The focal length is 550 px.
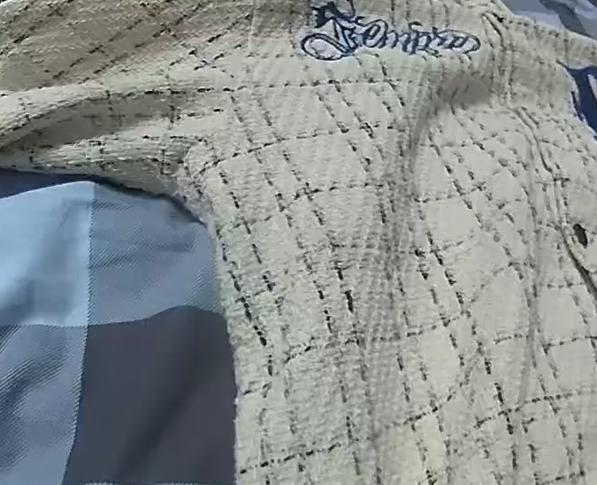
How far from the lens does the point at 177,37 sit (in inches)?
12.14

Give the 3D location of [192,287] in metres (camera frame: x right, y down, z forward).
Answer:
(-0.049, 0.020, 0.249)

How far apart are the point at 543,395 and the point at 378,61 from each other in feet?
0.71

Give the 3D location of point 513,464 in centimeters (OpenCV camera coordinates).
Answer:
(8.8, 8.1, 19.2)

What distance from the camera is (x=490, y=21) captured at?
0.42 metres

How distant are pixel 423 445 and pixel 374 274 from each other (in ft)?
0.26

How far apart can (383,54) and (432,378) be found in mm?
208

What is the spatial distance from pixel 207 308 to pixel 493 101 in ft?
0.90

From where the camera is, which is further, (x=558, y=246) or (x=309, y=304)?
(x=558, y=246)

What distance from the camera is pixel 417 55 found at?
0.35 meters

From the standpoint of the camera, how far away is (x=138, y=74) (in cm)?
29.4

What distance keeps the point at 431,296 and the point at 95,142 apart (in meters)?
0.19

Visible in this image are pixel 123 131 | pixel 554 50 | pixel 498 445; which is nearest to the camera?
pixel 498 445

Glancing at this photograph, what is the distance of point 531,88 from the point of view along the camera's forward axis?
41.5 centimetres

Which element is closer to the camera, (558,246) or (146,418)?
(146,418)

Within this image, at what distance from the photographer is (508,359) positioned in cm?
22.2

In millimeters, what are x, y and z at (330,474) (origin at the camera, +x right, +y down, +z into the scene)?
(13, 84, 187)

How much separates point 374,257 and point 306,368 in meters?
0.07

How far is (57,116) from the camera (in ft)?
0.86

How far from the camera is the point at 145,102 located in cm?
27.9

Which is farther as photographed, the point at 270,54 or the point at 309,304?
the point at 270,54

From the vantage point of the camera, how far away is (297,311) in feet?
0.73

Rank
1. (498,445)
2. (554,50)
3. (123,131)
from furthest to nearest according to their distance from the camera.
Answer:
(554,50) > (123,131) > (498,445)
